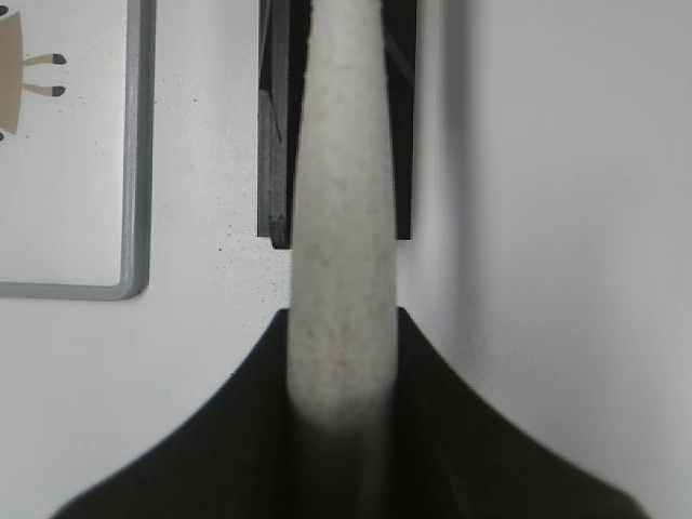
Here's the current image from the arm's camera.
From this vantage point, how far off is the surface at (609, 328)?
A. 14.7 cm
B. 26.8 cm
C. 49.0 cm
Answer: B.
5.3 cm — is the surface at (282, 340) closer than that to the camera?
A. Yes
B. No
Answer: B.
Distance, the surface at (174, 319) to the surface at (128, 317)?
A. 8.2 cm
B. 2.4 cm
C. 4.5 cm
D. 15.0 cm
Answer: B.
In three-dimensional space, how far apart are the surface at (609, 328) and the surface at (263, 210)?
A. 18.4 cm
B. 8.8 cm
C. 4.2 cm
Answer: A.
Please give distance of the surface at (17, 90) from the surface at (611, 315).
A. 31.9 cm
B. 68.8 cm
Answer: A.
